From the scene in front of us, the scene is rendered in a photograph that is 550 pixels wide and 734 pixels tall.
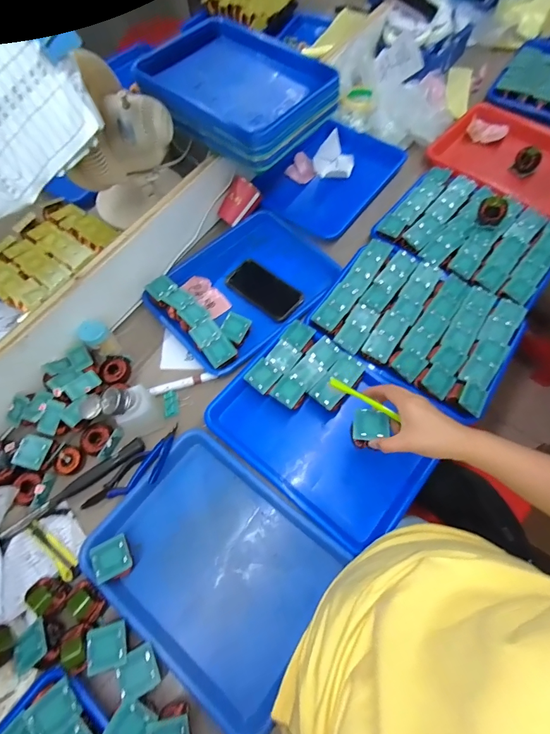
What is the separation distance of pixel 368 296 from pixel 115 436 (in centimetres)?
49.6

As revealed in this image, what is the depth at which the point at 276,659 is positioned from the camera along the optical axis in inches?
18.42

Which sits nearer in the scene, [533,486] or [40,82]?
[40,82]

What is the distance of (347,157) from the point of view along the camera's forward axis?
2.926ft

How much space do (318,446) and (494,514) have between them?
0.412 metres

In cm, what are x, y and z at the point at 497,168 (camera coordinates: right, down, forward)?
(54.7, -48.8, 89.6)

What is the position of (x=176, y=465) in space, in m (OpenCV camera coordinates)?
(-0.156, 0.156, 0.574)

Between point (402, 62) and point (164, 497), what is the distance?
1.253 metres

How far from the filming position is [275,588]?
1.663 ft

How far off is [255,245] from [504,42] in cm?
112.8

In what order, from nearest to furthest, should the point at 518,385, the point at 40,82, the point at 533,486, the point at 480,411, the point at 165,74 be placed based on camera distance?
1. the point at 40,82
2. the point at 533,486
3. the point at 480,411
4. the point at 165,74
5. the point at 518,385

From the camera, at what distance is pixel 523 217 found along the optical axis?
0.734m

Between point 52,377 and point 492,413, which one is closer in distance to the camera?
point 52,377

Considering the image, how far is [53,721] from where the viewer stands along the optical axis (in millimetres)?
417

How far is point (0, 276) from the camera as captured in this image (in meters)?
0.688

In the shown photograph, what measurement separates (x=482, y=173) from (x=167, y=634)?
43.66 inches

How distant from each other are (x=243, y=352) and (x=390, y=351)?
0.253 meters

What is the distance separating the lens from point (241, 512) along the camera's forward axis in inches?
21.70

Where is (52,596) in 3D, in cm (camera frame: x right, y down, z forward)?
(-29.4, 30.4, 47.9)

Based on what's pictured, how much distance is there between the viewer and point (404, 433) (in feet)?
1.389

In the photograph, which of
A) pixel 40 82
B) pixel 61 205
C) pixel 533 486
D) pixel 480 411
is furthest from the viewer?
pixel 61 205

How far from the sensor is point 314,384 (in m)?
0.591

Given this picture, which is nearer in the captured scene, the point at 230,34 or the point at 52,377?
the point at 52,377
